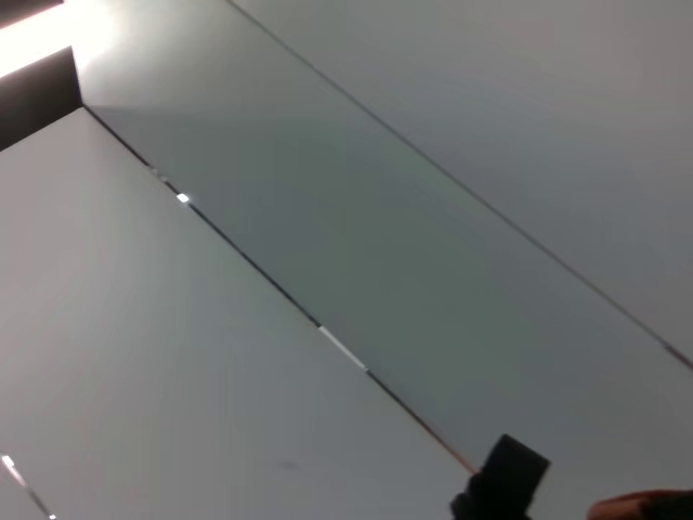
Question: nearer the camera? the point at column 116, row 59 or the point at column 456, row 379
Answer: point at column 456, row 379

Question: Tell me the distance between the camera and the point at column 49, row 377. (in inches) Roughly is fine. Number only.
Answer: 34

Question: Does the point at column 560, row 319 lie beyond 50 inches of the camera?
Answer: no

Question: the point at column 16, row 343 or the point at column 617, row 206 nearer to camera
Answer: point at column 617, row 206

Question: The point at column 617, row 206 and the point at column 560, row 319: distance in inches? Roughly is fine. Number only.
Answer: 6

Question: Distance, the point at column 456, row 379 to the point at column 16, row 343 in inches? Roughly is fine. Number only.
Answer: 23

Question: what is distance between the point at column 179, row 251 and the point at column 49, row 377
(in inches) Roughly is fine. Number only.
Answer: 10

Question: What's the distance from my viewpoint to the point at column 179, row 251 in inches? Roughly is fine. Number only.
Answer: 39

